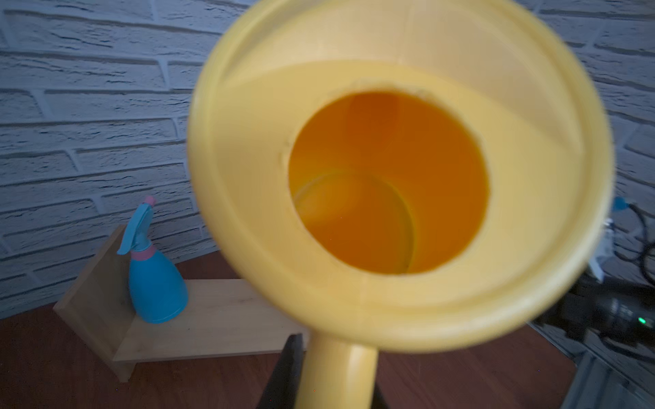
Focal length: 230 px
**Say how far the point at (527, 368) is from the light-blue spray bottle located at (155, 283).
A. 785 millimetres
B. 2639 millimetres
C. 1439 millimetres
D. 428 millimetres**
A.

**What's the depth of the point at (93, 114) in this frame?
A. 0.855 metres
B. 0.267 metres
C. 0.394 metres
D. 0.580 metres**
C.

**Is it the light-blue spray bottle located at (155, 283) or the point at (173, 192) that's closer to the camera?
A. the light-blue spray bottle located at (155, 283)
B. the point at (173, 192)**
A.

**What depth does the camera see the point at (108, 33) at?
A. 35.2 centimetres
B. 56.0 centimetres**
A.

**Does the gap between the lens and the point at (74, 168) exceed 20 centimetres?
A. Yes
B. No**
A.

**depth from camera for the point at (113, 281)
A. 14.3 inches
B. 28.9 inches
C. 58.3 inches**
A.

